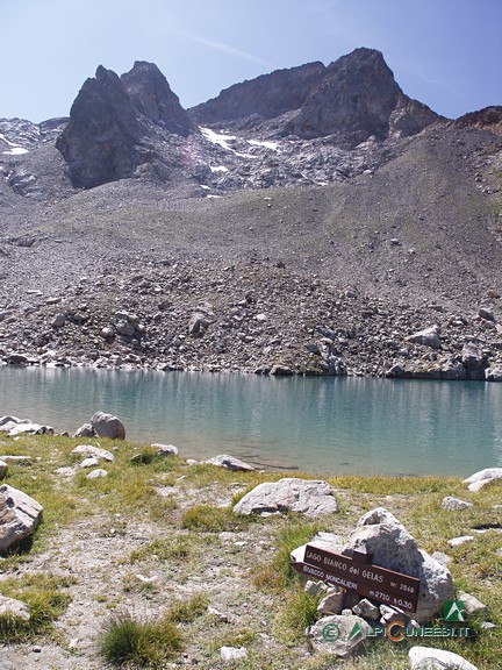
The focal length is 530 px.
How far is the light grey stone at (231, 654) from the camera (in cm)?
606.6
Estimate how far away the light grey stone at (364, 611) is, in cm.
632.8
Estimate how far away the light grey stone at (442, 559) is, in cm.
830.1
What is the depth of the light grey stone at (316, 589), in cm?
707.4
